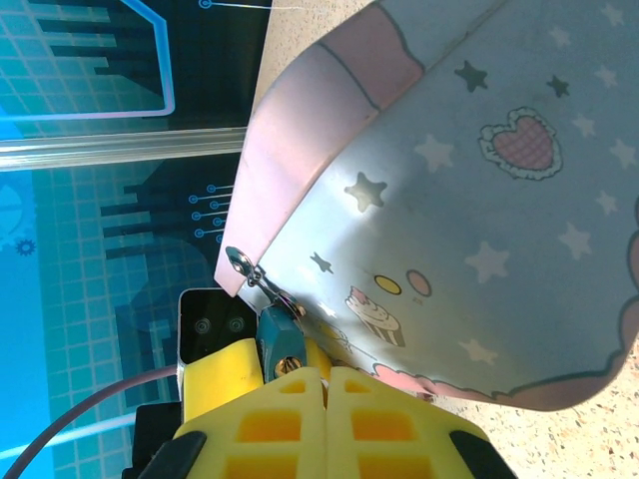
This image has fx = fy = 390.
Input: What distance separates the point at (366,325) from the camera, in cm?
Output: Approximately 9.5 cm.
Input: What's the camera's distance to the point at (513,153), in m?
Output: Approximately 0.065 m.
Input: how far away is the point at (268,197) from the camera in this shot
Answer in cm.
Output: Approximately 8.2 cm.
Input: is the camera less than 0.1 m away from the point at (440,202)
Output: Yes.
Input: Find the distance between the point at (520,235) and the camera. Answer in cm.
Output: Approximately 6.3 cm.
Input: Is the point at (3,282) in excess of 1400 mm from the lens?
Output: No.
